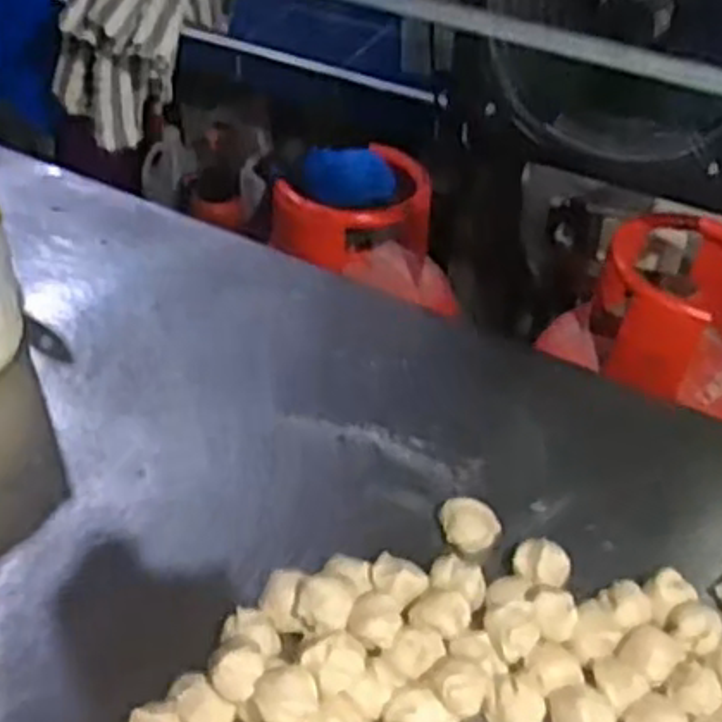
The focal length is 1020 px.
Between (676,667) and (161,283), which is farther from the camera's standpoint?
(161,283)

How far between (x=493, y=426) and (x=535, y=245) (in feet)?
2.143

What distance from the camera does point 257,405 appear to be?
0.964 metres

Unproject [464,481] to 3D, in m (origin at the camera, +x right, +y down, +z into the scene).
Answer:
(0.091, 0.106, 0.895)

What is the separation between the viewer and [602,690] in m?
0.720

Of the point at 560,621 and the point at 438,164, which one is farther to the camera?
the point at 438,164

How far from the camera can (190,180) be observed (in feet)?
7.416

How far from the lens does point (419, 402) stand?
38.33 inches

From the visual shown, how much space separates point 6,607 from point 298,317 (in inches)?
16.64

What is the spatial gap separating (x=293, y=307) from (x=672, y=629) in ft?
1.684

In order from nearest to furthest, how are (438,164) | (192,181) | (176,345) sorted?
(176,345) → (438,164) → (192,181)

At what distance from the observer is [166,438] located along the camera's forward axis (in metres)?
0.923

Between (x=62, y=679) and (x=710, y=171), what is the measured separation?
29.86 inches

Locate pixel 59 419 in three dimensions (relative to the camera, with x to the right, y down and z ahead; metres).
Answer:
(-0.270, 0.053, 0.927)

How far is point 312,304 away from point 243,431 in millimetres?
213

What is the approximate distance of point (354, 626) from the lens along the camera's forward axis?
2.473 ft

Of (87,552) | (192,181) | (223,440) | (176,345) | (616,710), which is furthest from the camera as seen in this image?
(192,181)

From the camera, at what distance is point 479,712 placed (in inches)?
28.29

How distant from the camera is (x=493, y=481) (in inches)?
35.25

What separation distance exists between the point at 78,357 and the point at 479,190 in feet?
2.821

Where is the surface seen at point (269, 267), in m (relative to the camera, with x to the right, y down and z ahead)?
(-0.100, -0.102, 1.131)

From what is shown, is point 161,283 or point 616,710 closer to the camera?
point 616,710

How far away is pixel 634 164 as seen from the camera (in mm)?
1072
